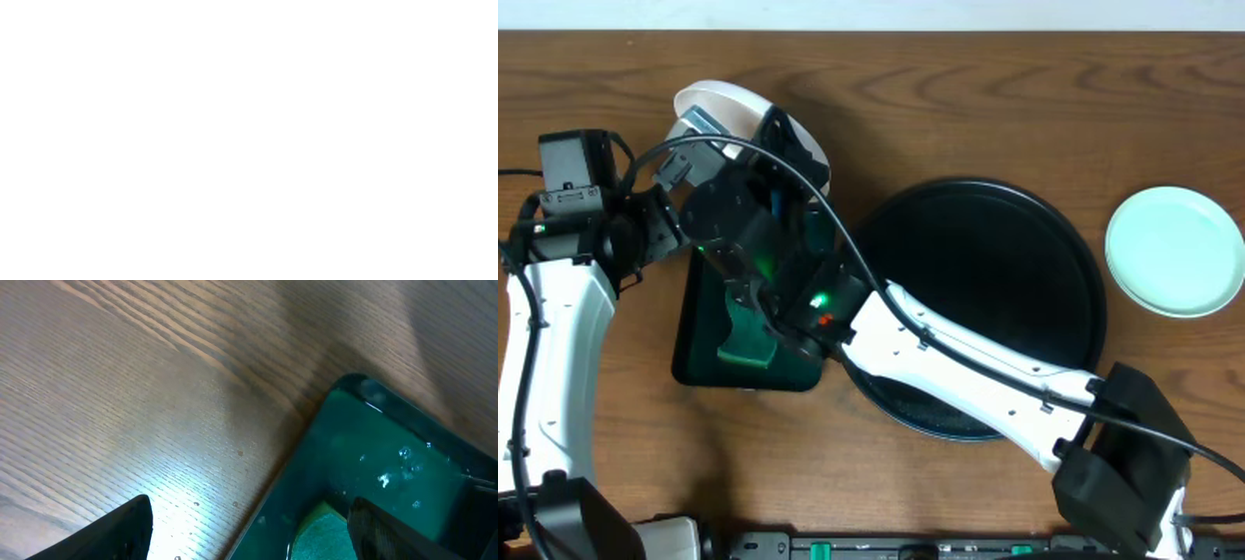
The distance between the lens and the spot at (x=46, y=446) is twenty-three centimetres.
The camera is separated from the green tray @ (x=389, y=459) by twenty-five centimetres.
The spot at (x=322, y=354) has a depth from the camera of twenty-five centimetres.
